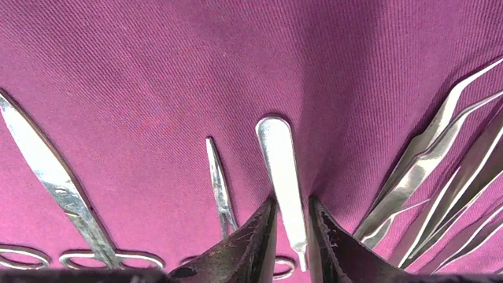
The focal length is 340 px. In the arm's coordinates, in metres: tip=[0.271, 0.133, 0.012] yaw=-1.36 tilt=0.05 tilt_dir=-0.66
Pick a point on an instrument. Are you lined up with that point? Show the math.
Instrument: pixel (46, 161)
Going straight down, the gripper lands at: (291, 203)
Gap right in the picture ≈ -0.086 m
Gap up in the picture ≈ 0.035 m
Picture right, in the arm's axes = (cos(yaw), sin(yaw)) = (cos(-1.36), sin(-1.36)) = (0.209, -0.978)
Picture up, in the arm's axes = (-sin(yaw), cos(yaw)) = (0.978, 0.209)
Move = gap right * picture right + gap up * picture up = -0.086 * (0.209, -0.978) + 0.035 * (0.978, 0.209) = (0.016, 0.091) m
Goal = tip + move = (0.271, 0.133) + (0.016, 0.091) = (0.287, 0.224) m
Length of the move = sqrt(0.016^2 + 0.091^2) = 0.092 m
Lined up (within 0.02 m)? 0.092 >= 0.02, so no
